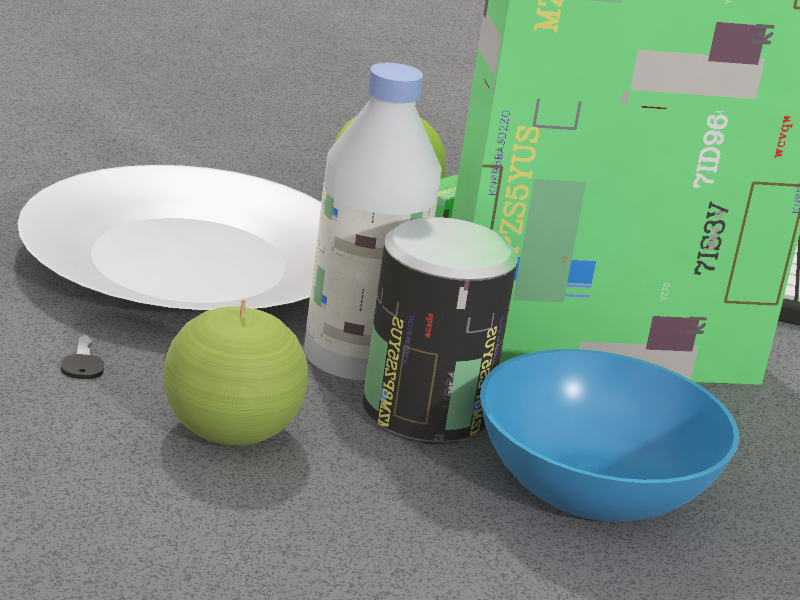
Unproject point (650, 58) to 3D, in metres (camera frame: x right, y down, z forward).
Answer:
(0.141, -0.136, 1.008)

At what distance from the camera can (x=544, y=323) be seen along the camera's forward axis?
1077 millimetres

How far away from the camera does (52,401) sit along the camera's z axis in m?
0.99

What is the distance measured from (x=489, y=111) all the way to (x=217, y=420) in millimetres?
236

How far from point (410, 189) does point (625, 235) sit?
13.8cm

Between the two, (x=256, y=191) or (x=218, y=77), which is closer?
(x=256, y=191)

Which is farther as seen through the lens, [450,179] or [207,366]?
[450,179]

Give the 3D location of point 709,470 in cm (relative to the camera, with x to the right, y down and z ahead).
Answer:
(15.9, 8.8, 92.2)

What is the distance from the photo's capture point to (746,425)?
42.23 inches

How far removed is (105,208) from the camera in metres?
1.21

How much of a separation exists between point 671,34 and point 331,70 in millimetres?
586

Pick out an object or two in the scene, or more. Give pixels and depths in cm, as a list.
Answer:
- bottle (361,213): 101.4 cm
- bowl (606,432): 102.0 cm

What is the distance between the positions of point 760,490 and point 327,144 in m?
0.52

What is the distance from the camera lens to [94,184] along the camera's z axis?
1.22 meters

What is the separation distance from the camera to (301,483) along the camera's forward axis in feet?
3.12

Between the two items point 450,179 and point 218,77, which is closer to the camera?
point 450,179

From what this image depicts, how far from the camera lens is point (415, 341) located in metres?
0.97

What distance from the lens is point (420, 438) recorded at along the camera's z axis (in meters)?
1.00
